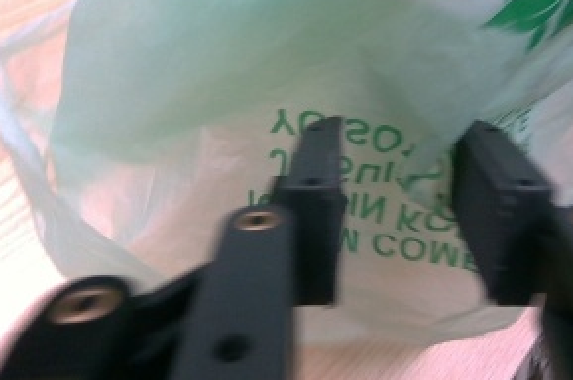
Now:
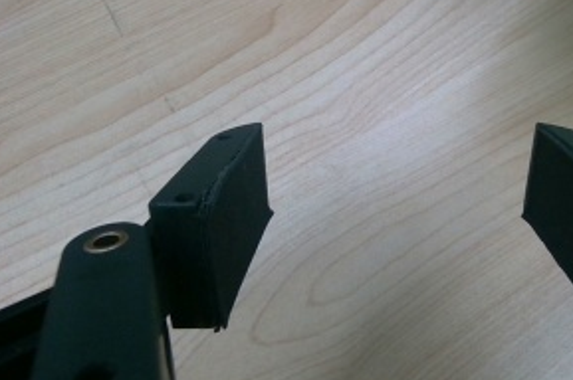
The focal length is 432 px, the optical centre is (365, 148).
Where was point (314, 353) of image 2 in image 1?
out of view
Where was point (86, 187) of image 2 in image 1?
out of view
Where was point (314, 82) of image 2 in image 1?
out of view
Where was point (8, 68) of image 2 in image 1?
out of view
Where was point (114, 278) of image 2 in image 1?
on the gripper
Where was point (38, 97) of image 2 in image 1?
out of view
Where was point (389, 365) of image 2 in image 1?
out of view
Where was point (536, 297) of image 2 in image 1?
out of view
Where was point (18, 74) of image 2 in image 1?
out of view
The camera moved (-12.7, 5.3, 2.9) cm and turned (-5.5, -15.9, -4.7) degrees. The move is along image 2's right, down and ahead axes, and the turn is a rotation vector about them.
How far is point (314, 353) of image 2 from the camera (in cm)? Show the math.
Match in image 1: out of view, so can't triangulate
Estimated depth ≈ 13.7 cm
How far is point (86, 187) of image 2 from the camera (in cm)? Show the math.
Match in image 1: out of view, so can't triangulate
Estimated depth ≈ 16.9 cm
